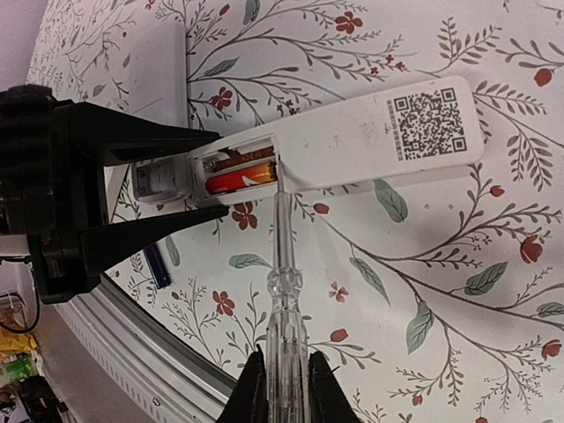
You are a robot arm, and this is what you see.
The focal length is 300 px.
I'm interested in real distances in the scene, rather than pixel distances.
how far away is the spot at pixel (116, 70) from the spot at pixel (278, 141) ~21.0 centimetres.
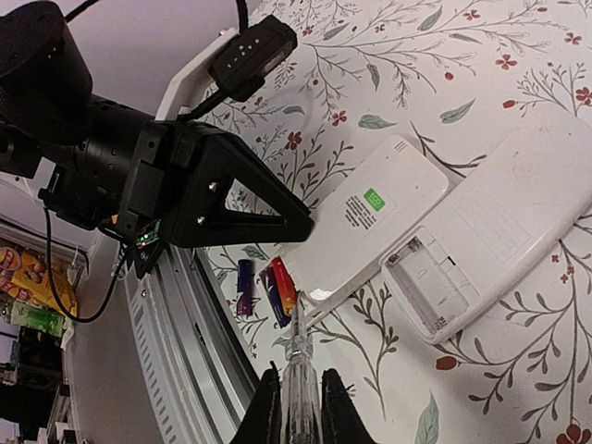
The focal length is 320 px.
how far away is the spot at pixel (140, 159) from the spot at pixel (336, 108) ~16.1 centimetres.
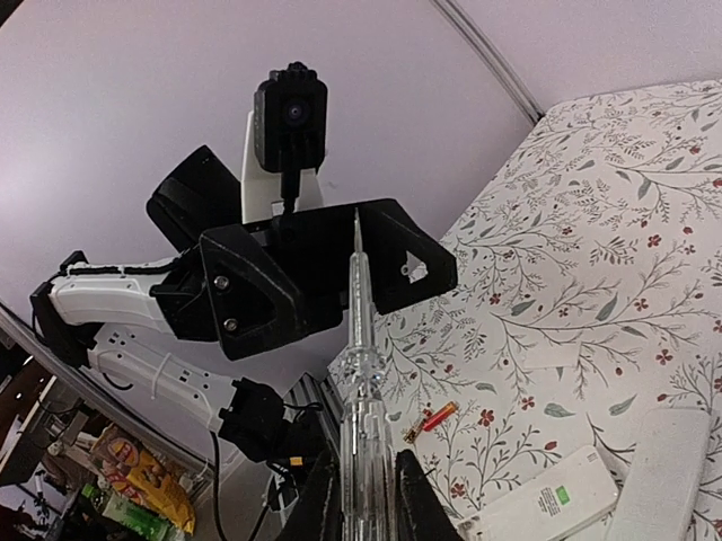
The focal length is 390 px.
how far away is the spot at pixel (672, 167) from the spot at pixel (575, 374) ~28.2 centimetres.
